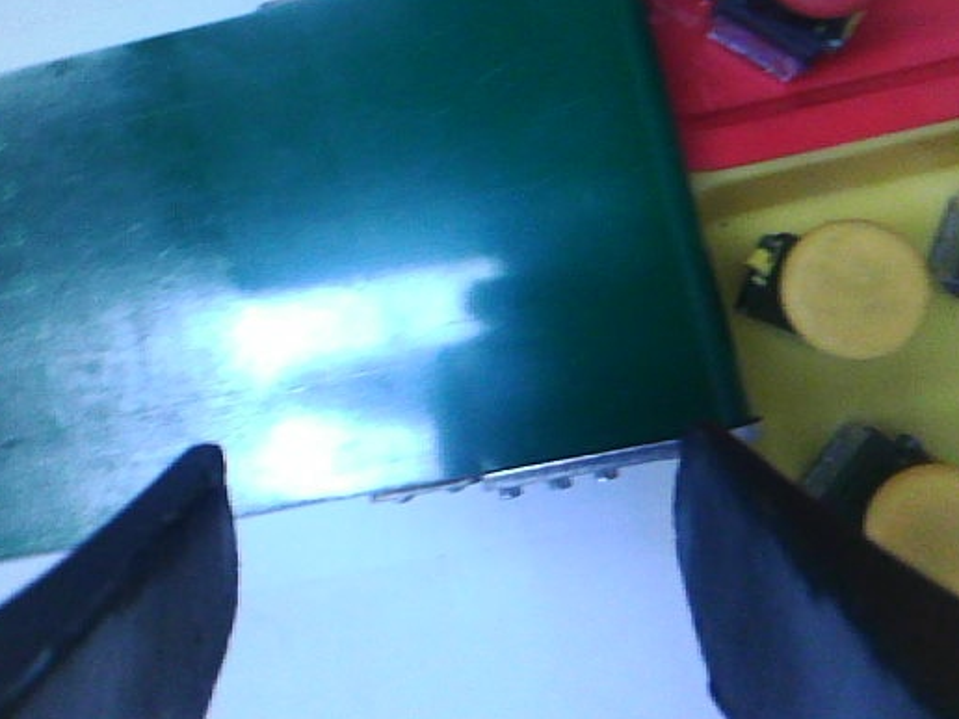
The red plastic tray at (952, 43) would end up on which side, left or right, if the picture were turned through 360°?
Right
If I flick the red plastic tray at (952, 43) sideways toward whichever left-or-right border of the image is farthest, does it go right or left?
Left
